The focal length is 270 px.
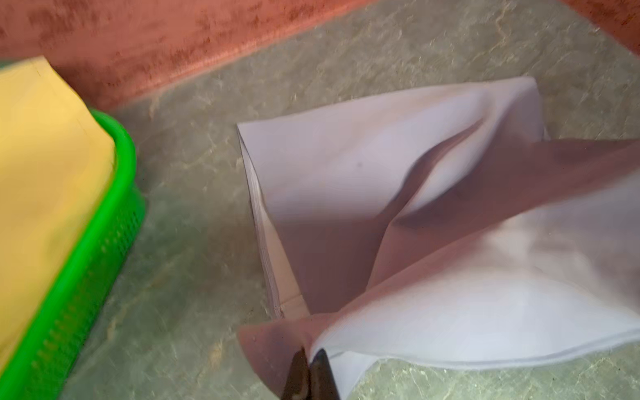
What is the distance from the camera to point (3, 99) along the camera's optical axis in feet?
0.830

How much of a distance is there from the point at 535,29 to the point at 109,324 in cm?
71.7

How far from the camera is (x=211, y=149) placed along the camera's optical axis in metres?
0.367

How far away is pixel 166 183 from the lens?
0.345 metres

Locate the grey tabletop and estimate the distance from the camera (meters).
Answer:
(192,220), 0.325 meters

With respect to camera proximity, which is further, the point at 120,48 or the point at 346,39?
the point at 346,39

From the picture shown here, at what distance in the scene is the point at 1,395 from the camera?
0.547 ft

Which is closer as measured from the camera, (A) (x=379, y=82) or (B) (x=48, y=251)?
(B) (x=48, y=251)

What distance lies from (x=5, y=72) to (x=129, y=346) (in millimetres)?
280

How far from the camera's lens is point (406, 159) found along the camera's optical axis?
35.1 centimetres

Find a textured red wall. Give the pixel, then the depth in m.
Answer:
(132, 16), 0.344 m

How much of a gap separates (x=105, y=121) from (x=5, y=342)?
0.638ft

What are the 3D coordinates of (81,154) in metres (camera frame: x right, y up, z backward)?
(-0.213, 0.037, -0.238)

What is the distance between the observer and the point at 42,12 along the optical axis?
29.5 cm

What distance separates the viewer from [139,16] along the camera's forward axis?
1.144ft

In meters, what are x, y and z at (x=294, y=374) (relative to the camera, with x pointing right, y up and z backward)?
(-0.008, -0.048, -0.080)

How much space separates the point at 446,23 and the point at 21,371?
0.638 meters

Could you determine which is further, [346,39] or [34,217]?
[346,39]

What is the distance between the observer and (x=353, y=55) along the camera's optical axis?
44.2cm
